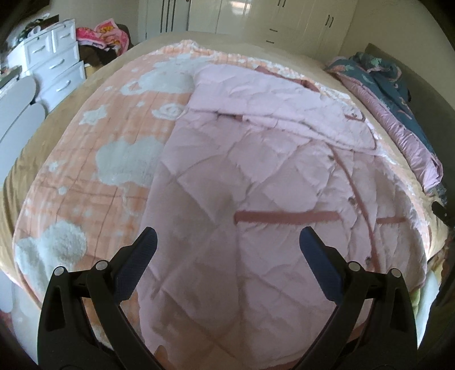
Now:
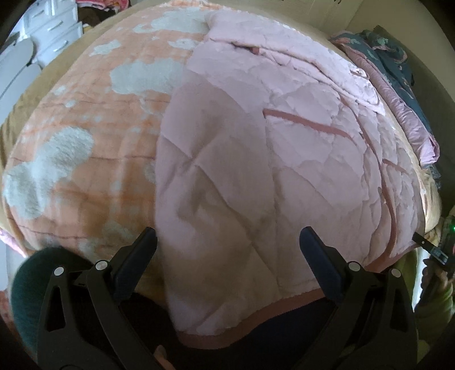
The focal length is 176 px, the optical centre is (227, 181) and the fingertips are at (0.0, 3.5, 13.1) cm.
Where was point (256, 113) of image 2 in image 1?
[226, 221]
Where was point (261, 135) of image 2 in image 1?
[229, 249]
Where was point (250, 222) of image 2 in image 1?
[212, 330]
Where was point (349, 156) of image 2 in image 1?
[330, 240]
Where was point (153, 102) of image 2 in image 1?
[133, 200]
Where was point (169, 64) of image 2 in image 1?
[150, 144]
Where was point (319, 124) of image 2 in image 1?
[299, 213]
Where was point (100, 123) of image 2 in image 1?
[90, 219]
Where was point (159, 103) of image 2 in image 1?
[138, 201]
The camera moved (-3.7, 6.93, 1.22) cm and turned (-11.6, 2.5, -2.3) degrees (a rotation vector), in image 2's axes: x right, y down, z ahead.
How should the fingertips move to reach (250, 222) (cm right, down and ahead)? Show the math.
Same point in image 1: (212, 330)
Lens distortion: too large to triangulate
Estimated depth ≈ 11.3 cm
Right of the camera = (x - centre x) · depth / focal length = (250 - 227) · 11.3 / 176 = 1.5 cm
Down from the camera = (y - centre y) · depth / focal length = (222 - 181) · 11.3 / 176 = 2.6 cm
From the fingertips = (right, down, depth) - fingertips = (1.5, 2.6, 11.3) - (0.0, 3.5, 13.1) = (1.5, -0.9, -1.8) cm
Between the fingers? maybe
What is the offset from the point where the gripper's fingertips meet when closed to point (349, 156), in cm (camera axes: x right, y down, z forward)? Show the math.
Same point in image 1: (330, 240)
Lens distortion: too large to triangulate
Estimated depth ≈ 17.2 cm
Right of the camera ≈ 14.6 cm
Down from the camera ≈ -2.9 cm
From the fingertips = (right, down, depth) - fingertips = (14.6, -2.9, 17.2) - (0.0, 3.5, 13.1) = (14.6, -6.4, 4.1) cm
Between the fingers? no
